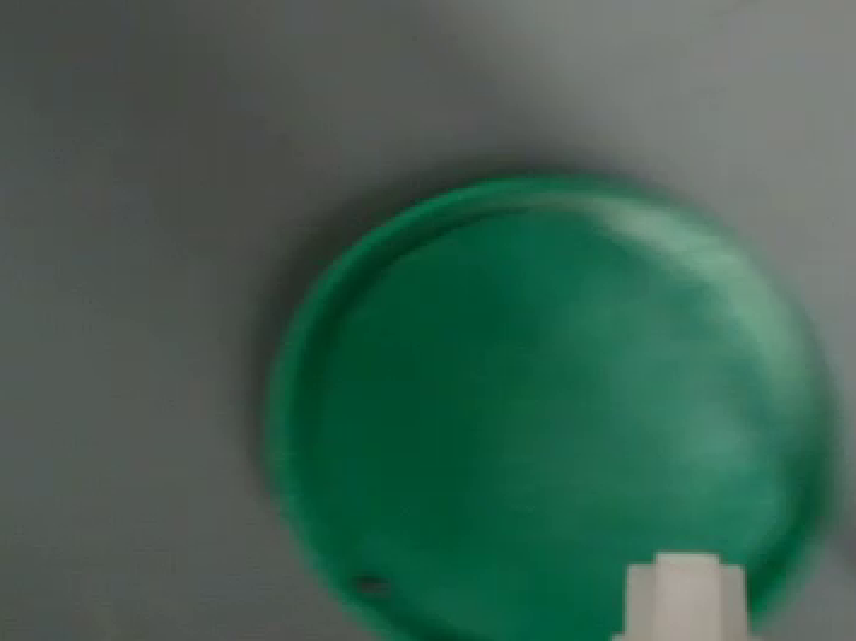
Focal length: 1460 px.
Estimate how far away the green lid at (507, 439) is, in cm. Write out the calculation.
Real span: about 8.6 cm
Edge pixels: (293, 521), (806, 325)
Span in pixels = sqrt((806 - 293)^2 + (521 - 325)^2) = 549 px
Depth = focal length * real span / span in pixels = 1460 * 8.6 / 549 = 22.9 cm
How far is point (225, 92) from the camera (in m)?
0.214
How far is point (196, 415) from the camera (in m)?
0.230
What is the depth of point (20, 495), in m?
0.233
